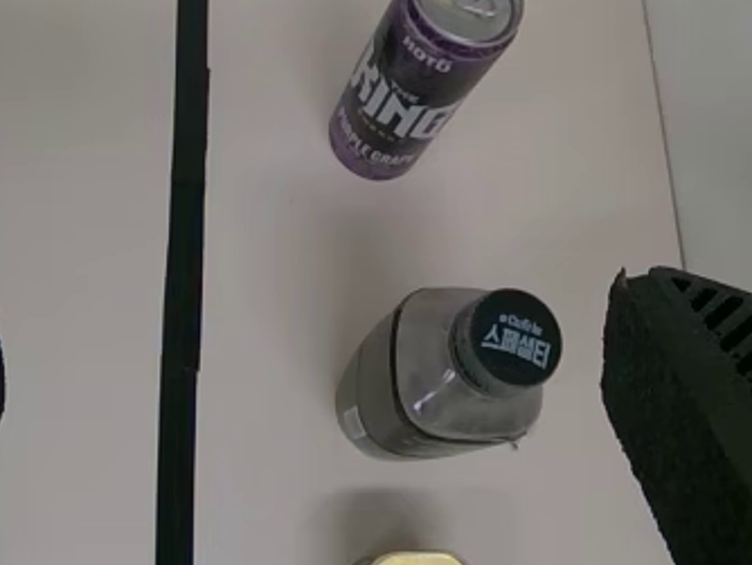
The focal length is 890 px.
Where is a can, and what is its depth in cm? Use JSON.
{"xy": [451, 16], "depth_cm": 39.2}
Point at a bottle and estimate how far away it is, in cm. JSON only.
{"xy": [446, 377], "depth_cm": 34.7}
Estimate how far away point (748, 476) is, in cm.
7.3
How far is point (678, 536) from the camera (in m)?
0.09
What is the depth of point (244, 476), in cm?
44.9
